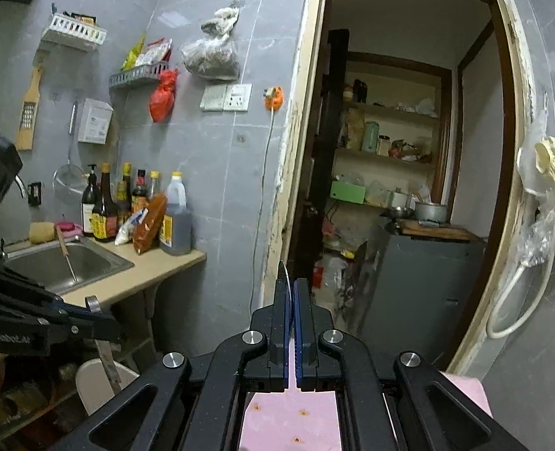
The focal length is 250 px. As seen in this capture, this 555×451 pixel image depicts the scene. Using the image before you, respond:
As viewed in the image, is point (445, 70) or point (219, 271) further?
point (445, 70)

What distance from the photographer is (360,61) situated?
1.579 metres

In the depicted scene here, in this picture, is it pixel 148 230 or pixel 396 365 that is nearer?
pixel 396 365

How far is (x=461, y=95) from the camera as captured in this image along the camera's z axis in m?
1.245

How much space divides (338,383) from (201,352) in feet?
3.315

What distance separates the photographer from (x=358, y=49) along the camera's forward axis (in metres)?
1.552

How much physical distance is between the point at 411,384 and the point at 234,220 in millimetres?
725

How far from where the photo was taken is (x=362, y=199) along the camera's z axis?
1.701 meters

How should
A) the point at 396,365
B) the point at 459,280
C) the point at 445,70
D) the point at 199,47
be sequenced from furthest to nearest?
the point at 445,70
the point at 459,280
the point at 199,47
the point at 396,365

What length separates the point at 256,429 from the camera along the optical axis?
0.241 meters

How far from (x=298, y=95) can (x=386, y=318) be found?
3.117ft

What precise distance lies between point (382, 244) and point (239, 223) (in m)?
0.646

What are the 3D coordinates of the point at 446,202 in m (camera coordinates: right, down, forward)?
(1.189, -0.160, 1.492)

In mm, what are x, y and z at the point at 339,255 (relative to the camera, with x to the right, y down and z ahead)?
(434, 213, 1726)

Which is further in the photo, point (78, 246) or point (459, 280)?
point (459, 280)

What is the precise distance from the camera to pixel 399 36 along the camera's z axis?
139.5 cm

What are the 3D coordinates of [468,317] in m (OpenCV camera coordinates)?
(0.639, 0.315, 0.633)

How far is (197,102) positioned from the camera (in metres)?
0.732

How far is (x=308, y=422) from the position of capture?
0.261 metres

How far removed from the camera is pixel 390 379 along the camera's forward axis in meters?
0.062

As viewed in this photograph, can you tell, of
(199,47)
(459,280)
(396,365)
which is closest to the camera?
(396,365)

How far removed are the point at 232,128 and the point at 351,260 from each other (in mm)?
1273

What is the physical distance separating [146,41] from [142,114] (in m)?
0.370
